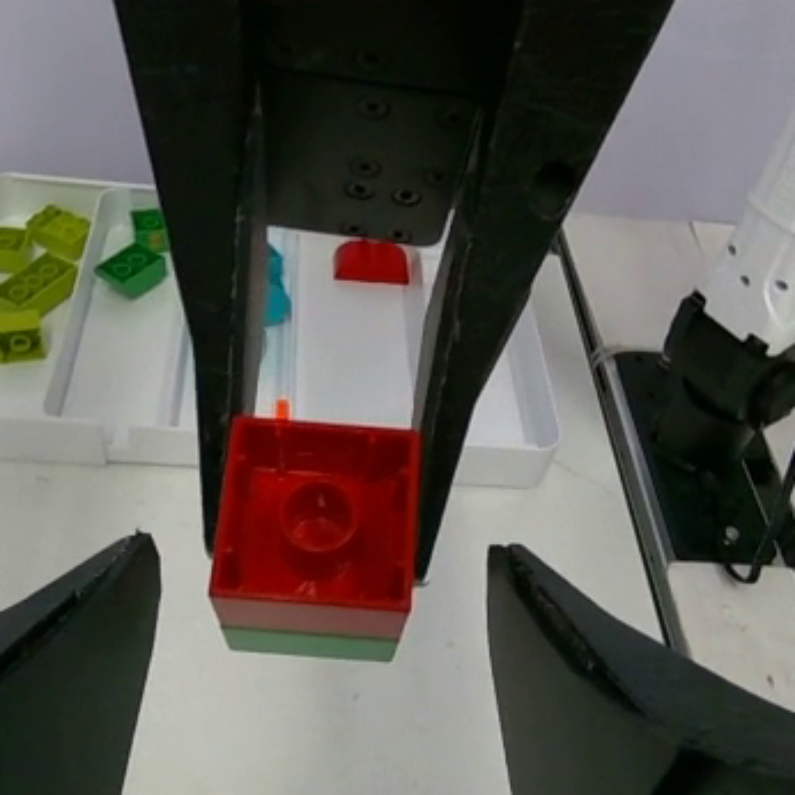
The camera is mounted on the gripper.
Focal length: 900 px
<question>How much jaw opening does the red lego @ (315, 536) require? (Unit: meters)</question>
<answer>Roughly 0.031 m.</answer>
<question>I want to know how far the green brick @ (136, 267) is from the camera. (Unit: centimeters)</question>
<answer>Roughly 69.9 cm.</answer>
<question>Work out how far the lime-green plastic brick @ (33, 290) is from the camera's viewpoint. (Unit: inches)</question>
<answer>Roughly 26.4 in.</answer>
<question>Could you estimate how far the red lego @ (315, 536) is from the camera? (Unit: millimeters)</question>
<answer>Roughly 149 mm.</answer>
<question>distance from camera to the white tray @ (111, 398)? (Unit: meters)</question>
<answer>Roughly 0.634 m.</answer>
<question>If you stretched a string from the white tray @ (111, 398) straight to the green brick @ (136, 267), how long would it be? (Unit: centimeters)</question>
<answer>Roughly 12.4 cm.</answer>
